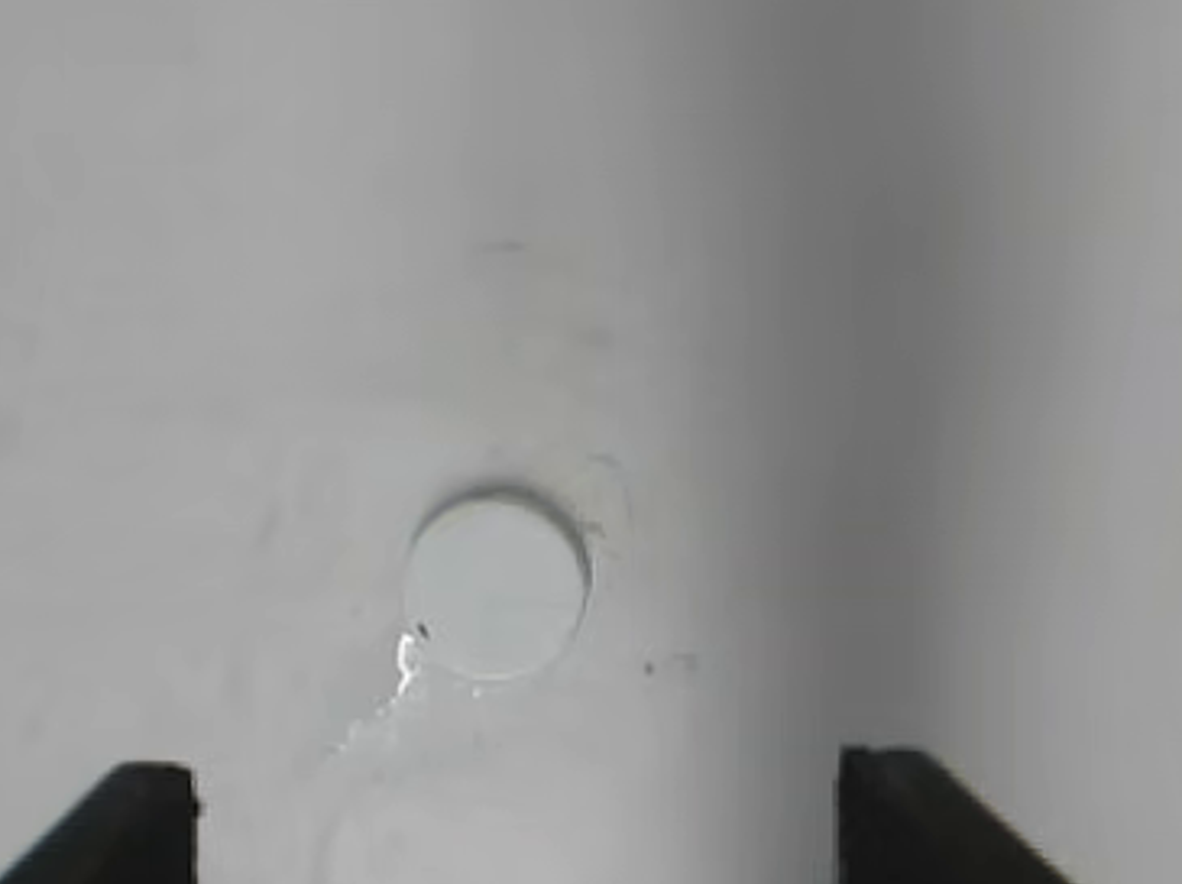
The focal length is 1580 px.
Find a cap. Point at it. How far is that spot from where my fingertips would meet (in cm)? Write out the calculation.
Where the fingertips would meet: pixel (517, 873), depth ~ 12.1 cm
Cap: pixel (500, 584), depth ~ 32.8 cm
Ahead = object depth - fingertip depth = 32.8 - 12.1 = 20.7 cm
Right of the fingertips ~ -0.5 cm
Down from the fingertips ~ -1.6 cm
Distance = sqrt(ahead**2 + right**2 + down**2) = sqrt(20.7**2 + (-0.5)**2 + (-1.6)**2) = 20.8 cm
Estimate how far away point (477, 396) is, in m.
0.329
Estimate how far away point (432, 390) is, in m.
0.329
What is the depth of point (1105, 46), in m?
0.311
